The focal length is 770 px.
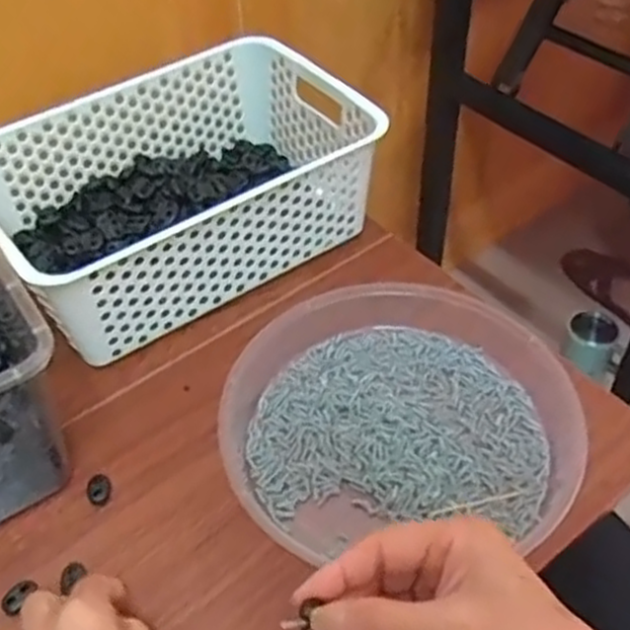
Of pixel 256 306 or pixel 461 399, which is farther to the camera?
pixel 256 306

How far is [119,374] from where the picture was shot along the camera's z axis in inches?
23.29

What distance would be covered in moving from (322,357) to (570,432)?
18.5cm

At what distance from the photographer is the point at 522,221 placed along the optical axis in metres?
1.46

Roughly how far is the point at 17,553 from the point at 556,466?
356 millimetres

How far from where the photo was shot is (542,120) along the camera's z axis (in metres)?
0.85

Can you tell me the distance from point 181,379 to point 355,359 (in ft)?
0.44

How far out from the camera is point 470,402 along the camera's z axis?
1.816 feet

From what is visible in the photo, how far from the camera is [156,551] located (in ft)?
1.64

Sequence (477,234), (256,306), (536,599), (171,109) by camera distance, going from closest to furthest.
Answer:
1. (536,599)
2. (256,306)
3. (171,109)
4. (477,234)

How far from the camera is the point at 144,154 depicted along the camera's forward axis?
0.71 metres

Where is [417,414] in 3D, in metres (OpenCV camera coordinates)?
(0.072, 0.070, 0.546)

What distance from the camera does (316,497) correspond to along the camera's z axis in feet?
1.66

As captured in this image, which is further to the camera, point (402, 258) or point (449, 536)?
point (402, 258)

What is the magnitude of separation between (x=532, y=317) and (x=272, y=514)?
91.3 cm

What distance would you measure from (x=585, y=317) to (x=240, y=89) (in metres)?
0.55

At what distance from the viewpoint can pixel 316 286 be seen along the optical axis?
669mm

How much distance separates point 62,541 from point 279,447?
15.5 centimetres

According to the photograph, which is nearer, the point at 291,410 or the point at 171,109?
the point at 291,410

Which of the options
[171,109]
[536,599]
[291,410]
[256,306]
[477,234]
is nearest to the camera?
[536,599]

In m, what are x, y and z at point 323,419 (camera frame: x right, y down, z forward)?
(0.006, 0.074, 0.546)

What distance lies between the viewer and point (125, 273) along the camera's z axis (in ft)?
1.76

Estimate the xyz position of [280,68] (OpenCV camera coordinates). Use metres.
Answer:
(-0.032, -0.229, 0.706)
